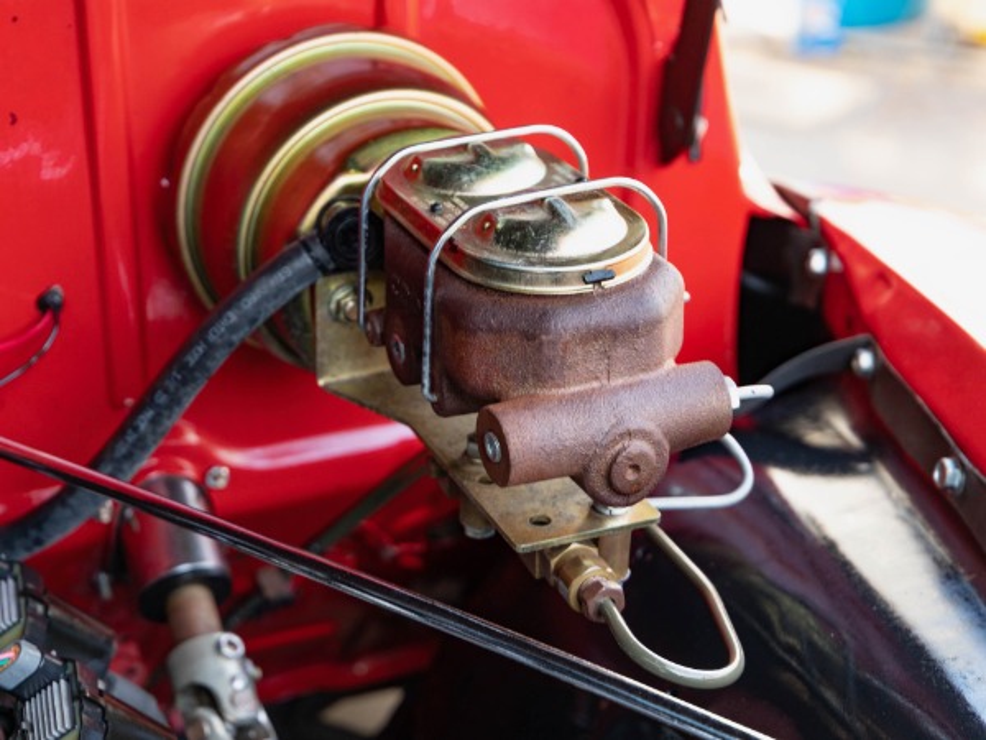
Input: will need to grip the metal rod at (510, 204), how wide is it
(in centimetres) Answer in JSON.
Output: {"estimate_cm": 10.0}
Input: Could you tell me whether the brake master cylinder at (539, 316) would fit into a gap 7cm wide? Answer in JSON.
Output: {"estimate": false}
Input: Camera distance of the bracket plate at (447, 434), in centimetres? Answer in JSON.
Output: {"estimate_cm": 95.2}
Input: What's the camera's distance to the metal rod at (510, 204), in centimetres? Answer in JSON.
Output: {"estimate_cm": 85.5}
